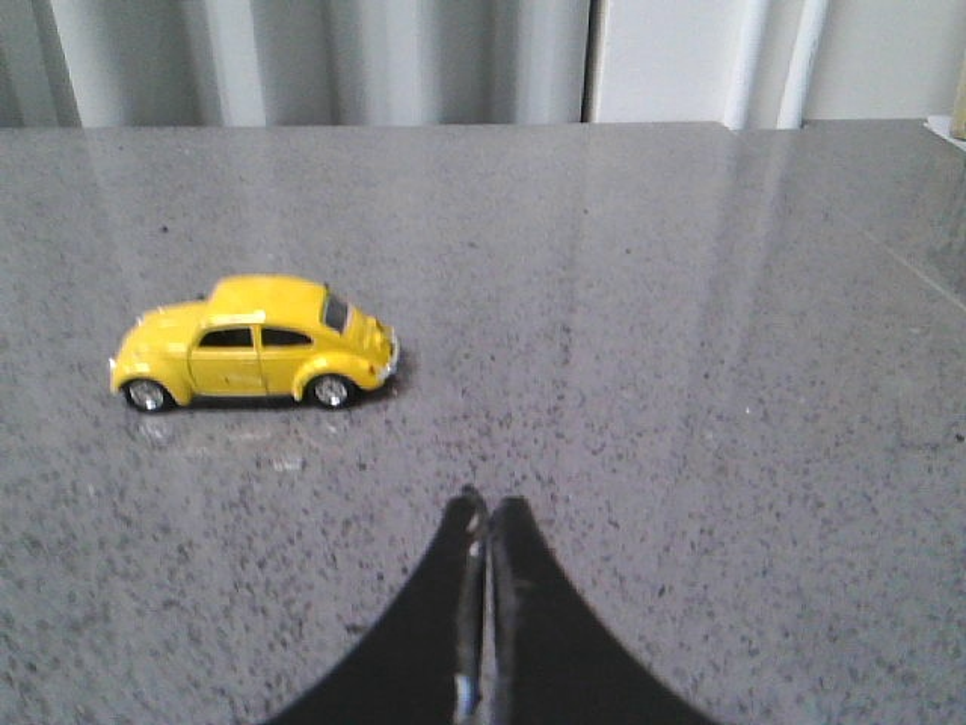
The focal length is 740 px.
(1) Determine the physical width of the yellow beetle at [269, 333].
Solution: 4.8 centimeters
